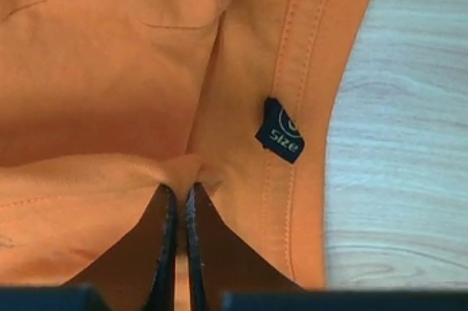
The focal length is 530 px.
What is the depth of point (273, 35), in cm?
16.8
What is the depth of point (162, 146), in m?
0.182
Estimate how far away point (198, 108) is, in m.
0.176
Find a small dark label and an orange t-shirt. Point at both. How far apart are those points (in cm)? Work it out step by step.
Small dark label: pixel (278, 133), depth ≈ 17.0 cm
Orange t-shirt: pixel (23, 35), depth ≈ 17.0 cm
Gap across the image ≈ 8.9 cm
Depth gap = 17.0 - 17.0 = 0.0 cm
Straight-line distance = √(gap across the image² + depth gap²) = √(8.9² + 0.0²) = 8.9 cm
